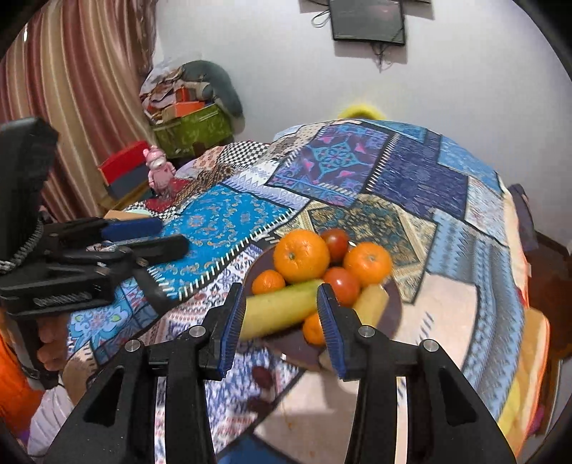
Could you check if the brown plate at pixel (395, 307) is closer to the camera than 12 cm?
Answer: No.
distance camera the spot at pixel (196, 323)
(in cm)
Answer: I'd estimate 23.5 cm.
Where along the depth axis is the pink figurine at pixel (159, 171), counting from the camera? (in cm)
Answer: The depth is 84.1 cm.
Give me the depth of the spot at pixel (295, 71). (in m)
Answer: I'd estimate 1.085 m.
